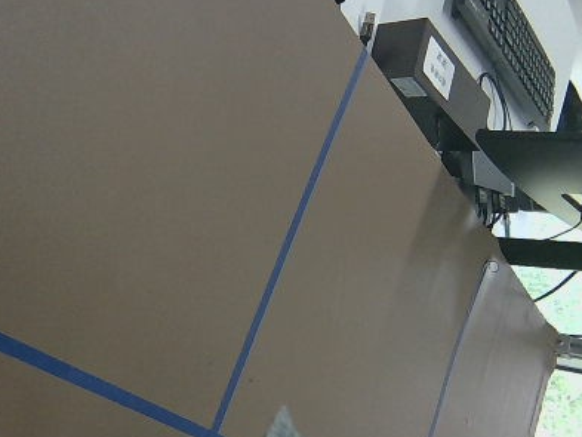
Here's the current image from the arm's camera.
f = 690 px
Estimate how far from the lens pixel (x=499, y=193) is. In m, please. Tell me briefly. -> Pixel (x=499, y=193) sits 1.128m from the camera.
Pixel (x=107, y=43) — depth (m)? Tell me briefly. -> Seen from the camera, pixel (x=107, y=43) lies at a depth of 0.447m.
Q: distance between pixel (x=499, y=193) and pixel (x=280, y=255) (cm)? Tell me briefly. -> The actual distance between pixel (x=499, y=193) and pixel (x=280, y=255) is close to 62.1cm.
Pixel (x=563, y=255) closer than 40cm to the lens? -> No.
